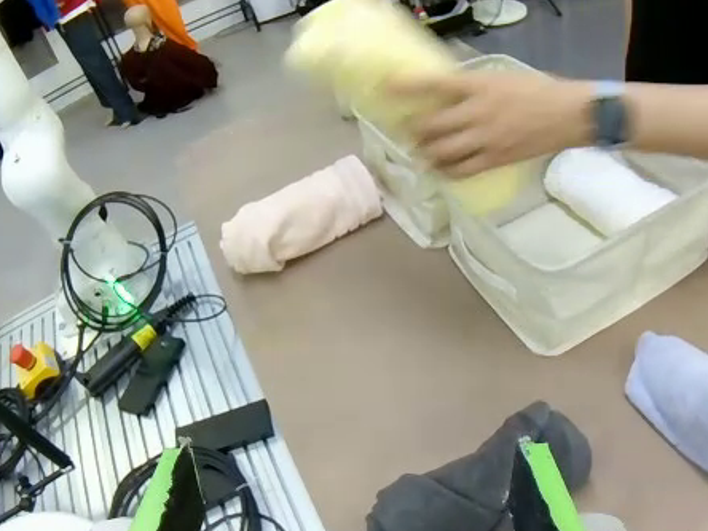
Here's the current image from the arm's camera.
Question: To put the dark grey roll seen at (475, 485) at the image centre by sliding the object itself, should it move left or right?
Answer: left

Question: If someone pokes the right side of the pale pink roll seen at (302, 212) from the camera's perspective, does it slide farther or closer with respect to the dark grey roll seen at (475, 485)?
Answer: farther

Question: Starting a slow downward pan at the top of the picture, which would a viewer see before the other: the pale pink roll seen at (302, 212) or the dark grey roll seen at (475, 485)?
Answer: the pale pink roll

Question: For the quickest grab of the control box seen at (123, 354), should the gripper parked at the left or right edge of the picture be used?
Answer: left

